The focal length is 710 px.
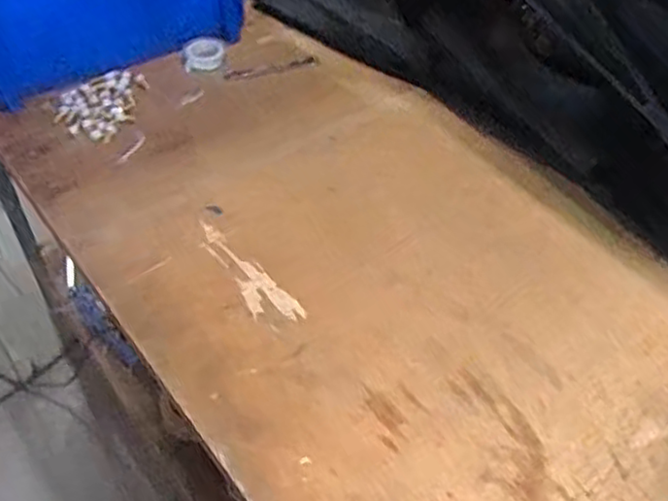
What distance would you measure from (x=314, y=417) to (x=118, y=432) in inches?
34.52

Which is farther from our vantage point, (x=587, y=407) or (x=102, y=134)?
(x=102, y=134)

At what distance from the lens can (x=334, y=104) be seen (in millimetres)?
932

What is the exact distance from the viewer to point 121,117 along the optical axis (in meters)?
0.870

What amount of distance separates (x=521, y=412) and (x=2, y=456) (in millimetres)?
1211

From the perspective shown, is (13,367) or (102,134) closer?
(102,134)

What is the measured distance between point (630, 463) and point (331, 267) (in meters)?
0.347

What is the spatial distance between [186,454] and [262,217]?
684 mm

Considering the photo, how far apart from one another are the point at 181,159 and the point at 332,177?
18.5cm

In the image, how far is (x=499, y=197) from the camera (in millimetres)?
849

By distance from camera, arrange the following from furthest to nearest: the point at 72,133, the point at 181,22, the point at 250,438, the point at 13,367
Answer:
the point at 13,367 → the point at 181,22 → the point at 72,133 → the point at 250,438

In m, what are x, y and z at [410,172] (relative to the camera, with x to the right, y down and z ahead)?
(0.094, -0.097, 0.873)

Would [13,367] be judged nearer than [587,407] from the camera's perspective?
No

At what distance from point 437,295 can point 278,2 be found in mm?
552

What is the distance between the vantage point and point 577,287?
2.496 ft

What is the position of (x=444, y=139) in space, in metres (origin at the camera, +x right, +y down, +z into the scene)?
(0.144, -0.145, 0.920)

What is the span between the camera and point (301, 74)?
38.43 inches

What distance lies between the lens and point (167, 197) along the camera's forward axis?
0.791 meters

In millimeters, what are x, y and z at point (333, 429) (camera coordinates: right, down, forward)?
(0, 160, 631)

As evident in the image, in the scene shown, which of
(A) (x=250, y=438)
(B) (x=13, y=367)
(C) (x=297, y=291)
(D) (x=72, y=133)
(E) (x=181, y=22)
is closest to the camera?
(A) (x=250, y=438)

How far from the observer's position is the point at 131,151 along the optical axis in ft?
2.710

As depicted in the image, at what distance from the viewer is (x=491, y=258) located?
768mm

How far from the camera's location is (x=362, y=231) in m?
0.806
